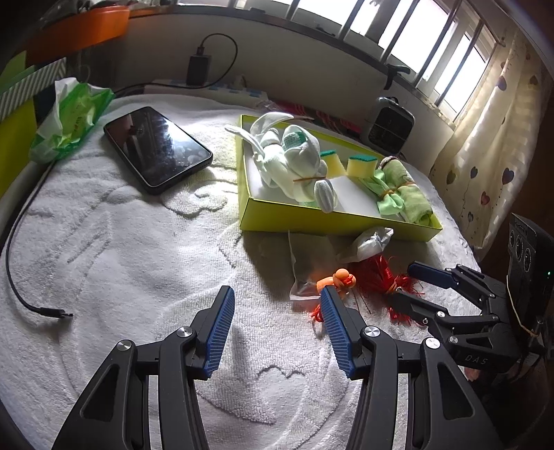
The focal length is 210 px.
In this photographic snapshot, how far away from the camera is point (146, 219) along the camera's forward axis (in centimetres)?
14.8

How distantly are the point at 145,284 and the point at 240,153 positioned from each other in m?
0.14

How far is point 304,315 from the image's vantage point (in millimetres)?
146

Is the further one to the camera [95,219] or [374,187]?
[374,187]

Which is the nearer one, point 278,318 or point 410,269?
point 278,318

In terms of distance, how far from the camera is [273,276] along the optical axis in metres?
0.16

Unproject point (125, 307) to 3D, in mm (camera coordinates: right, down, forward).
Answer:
(-96, 46, 105)

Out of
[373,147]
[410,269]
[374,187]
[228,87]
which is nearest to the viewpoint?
[410,269]

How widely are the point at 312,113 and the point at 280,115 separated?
32.6 centimetres

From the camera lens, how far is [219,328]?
8.7 centimetres

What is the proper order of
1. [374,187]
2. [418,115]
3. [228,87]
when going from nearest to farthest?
[374,187] → [228,87] → [418,115]

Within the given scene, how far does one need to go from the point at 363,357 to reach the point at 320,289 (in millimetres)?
78

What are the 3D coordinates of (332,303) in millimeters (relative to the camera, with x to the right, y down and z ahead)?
(28, 34, 100)

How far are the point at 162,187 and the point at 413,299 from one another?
23.1 centimetres

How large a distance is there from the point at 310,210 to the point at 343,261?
0.196 feet

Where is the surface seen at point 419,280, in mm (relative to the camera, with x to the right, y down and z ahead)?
(171, 54, 210)

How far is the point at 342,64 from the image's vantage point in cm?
39.5

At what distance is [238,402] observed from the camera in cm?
9.5

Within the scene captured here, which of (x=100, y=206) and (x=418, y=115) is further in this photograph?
(x=418, y=115)

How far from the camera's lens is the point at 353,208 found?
232 mm

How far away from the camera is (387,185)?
285 millimetres

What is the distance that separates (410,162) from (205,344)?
0.85 metres

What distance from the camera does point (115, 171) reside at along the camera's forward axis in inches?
6.38
